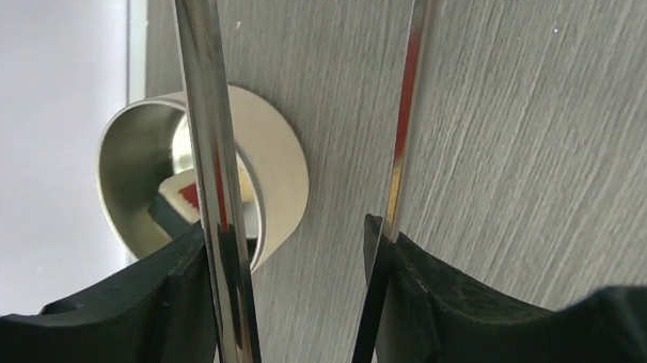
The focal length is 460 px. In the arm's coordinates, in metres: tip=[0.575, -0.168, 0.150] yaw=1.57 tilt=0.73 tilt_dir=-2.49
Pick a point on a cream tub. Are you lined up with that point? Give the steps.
Cream tub: pixel (278, 170)
Spot straight below the gripper: (403, 141)
Offset right in the picture ≈ -0.057 m
Offset up in the picture ≈ -0.015 m
Picture right, in the arm's axes = (cos(yaw), sin(yaw)) = (cos(1.57), sin(1.57)) = (0.001, 1.000)
Picture up, in the arm's axes = (-sin(yaw), cos(yaw)) = (-1.000, 0.001)
Move = offset right × picture right + offset up × picture up = -0.057 × (0.001, 1.000) + (-0.015) × (-1.000, 0.001) = (0.015, -0.057) m
Target = tip + move = (0.575, -0.168) + (0.015, -0.057) = (0.590, -0.225) m
Length of the move = √(0.015² + (-0.057)²) = 0.059 m
Lined up (within 0.02 m)? 0.059 ≥ 0.02, so no
